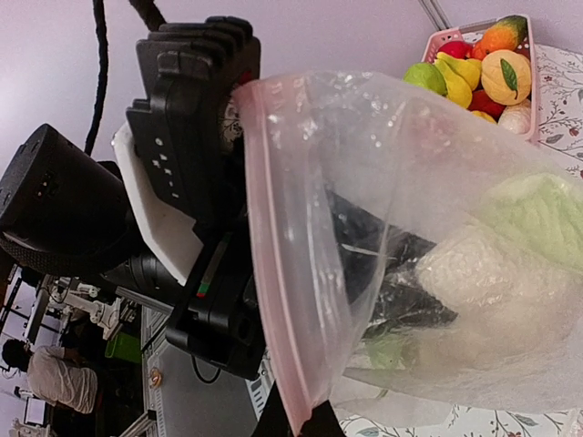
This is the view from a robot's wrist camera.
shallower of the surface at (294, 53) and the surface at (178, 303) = surface at (178, 303)
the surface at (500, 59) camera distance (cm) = 29.0
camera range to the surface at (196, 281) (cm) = 11.4
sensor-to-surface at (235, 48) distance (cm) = 6.4
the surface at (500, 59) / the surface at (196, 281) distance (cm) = 40.7
